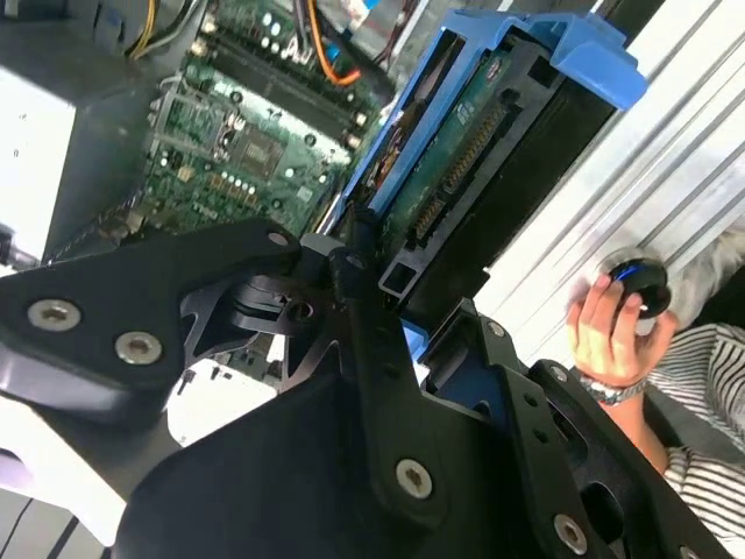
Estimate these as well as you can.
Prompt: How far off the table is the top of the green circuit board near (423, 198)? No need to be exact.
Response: It reaches 330mm.

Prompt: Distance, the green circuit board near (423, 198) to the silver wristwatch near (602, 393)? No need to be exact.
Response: The distance is about 518mm.

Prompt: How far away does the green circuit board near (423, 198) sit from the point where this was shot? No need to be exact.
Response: Somewhere near 127mm.

